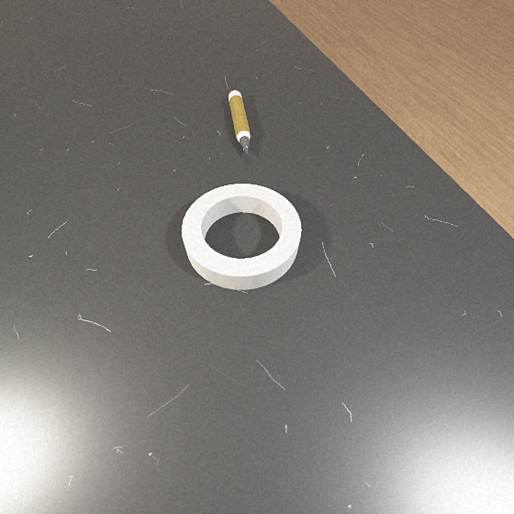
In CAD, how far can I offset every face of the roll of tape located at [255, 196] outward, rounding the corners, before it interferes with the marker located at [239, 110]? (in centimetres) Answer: 6.7 cm
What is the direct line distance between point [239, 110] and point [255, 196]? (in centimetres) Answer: 16.5 cm
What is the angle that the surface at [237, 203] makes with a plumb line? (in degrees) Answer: 0°
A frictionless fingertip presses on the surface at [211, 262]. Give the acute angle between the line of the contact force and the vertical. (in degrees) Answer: 0°
